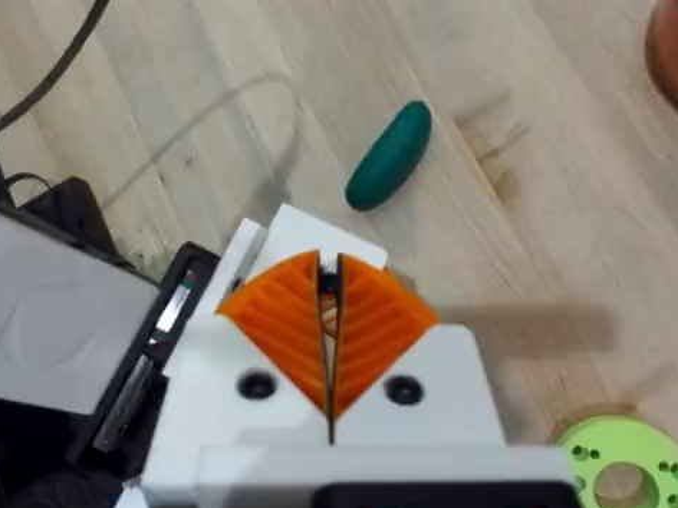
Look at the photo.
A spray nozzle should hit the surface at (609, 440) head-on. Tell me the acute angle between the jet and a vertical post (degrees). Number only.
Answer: 3
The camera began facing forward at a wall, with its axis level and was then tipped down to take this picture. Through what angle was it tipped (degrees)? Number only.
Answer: 80
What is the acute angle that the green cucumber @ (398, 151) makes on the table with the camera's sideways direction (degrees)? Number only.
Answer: 52
